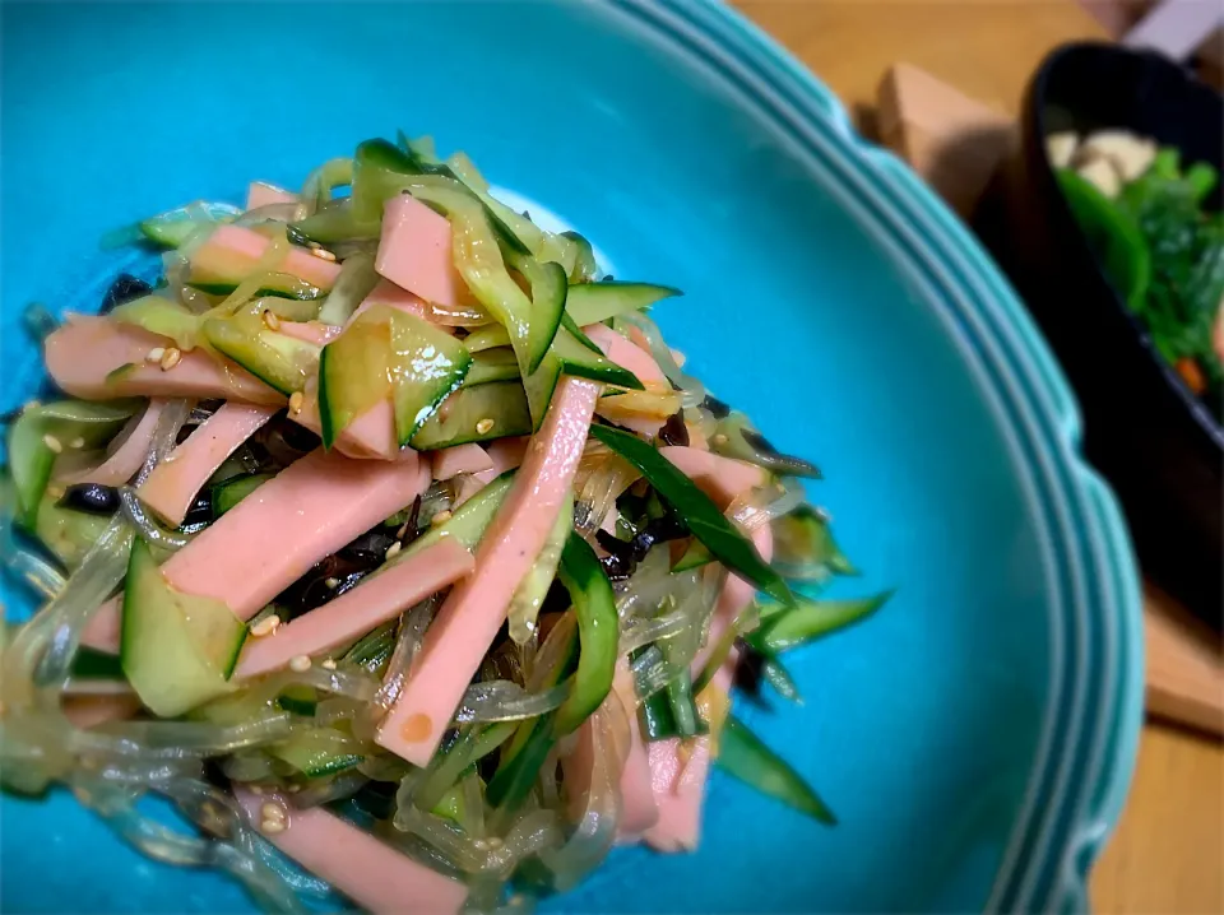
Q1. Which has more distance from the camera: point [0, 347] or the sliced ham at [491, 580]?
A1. Point [0, 347].

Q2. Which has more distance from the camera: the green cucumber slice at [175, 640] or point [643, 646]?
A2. Point [643, 646].

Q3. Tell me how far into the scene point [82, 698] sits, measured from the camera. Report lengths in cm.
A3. 16.1 cm.

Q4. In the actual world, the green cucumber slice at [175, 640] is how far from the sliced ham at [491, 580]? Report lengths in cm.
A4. 4.2 cm.

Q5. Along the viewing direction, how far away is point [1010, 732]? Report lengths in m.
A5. 0.223 m.

